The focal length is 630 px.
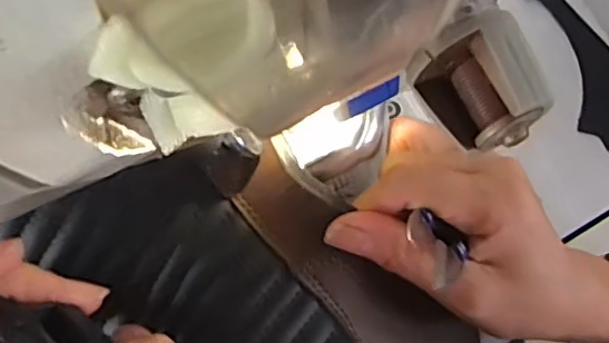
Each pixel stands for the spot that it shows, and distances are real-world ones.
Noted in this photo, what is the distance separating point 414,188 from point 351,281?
46 mm

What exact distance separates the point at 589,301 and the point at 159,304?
0.562ft

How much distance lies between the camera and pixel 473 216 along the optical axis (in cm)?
22.0

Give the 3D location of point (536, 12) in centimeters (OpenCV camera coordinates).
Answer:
(17.3, -11.8, 44.0)

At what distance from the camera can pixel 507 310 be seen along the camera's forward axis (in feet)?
0.76

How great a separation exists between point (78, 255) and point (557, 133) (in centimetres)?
31.4

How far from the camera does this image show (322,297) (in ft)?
0.78

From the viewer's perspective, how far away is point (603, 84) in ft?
1.38

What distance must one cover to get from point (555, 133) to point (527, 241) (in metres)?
0.23

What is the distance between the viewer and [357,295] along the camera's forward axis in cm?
24.9

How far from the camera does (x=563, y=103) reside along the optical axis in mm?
422

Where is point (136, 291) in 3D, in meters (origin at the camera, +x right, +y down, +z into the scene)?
(-0.058, 0.043, 0.249)

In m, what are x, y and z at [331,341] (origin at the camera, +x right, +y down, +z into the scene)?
(0.012, 0.062, 0.236)

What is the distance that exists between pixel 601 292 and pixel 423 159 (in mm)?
106

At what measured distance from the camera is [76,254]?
0.25 metres

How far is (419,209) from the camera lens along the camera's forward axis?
0.732ft

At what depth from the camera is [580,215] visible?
1.319 ft
